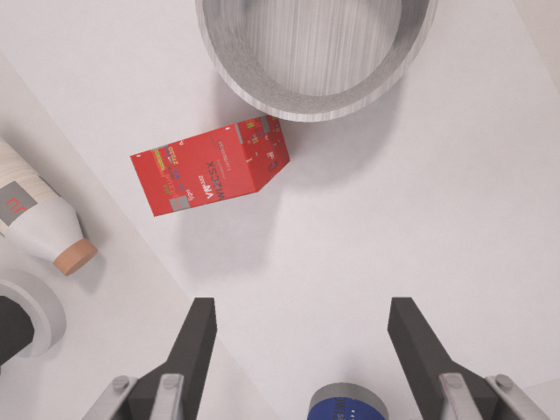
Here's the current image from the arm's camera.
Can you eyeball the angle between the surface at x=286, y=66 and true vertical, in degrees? 90
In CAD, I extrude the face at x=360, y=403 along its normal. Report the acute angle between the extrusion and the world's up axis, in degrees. 89
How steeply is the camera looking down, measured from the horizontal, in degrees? 67
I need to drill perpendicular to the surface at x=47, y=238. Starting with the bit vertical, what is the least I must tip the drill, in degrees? 43
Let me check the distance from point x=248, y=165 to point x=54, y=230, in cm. 19
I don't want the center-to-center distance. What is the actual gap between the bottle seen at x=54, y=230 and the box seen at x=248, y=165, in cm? 11
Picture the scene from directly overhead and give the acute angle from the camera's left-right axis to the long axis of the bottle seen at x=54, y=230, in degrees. 45
